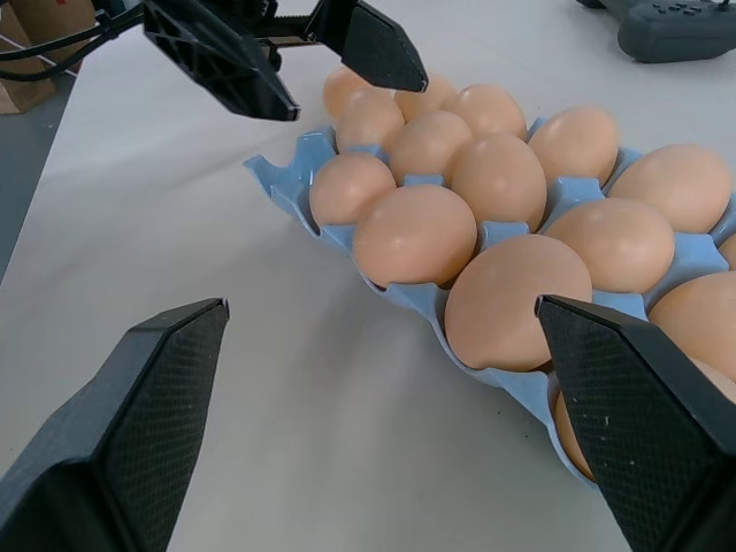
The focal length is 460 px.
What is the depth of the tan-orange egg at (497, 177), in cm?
17.5
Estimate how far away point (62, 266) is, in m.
0.250
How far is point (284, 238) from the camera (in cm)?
24.8
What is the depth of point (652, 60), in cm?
35.0
